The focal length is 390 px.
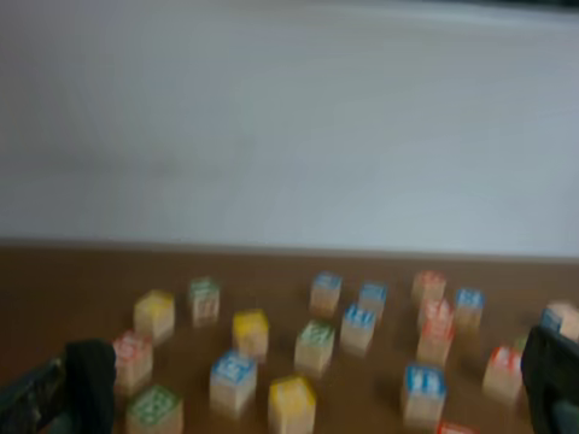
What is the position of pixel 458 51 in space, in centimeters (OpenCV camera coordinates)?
(24.6, -24.1, 55.5)

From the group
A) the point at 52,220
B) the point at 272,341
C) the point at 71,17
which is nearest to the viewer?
the point at 272,341

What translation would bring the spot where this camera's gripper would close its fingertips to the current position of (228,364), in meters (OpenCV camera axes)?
(-0.057, 0.096, 0.251)

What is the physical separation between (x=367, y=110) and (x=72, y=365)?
55.6cm

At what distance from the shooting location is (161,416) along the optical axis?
0.959 feet

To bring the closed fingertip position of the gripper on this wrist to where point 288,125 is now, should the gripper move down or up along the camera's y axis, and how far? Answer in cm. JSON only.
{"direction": "up", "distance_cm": 16.9}

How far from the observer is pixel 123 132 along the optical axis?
583 millimetres

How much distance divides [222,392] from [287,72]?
42.4 centimetres

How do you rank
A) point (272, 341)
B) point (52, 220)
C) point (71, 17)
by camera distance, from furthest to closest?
point (52, 220) > point (71, 17) > point (272, 341)

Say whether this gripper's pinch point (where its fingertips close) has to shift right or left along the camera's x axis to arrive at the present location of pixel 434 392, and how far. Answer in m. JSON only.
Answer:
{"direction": "right", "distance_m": 0.120}

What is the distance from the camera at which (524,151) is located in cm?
60.6

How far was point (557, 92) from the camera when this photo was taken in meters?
0.577

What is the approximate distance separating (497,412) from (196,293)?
32.8 cm

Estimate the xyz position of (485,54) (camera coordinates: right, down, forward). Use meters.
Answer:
(0.287, -0.237, 0.557)

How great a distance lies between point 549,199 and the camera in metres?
0.635

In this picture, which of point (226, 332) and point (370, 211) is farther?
point (370, 211)

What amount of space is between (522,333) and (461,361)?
0.113 metres

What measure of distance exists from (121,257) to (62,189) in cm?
14.1

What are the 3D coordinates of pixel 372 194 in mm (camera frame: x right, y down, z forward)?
(133, -36, 624)

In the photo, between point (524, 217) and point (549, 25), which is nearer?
point (549, 25)

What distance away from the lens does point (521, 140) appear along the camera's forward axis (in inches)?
23.63

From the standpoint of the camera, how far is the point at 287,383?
1.074 feet

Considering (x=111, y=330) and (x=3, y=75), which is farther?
(x=3, y=75)

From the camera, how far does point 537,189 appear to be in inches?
24.74

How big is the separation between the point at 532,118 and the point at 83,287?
0.690 metres

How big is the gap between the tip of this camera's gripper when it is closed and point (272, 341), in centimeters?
34.7

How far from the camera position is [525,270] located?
0.617 metres
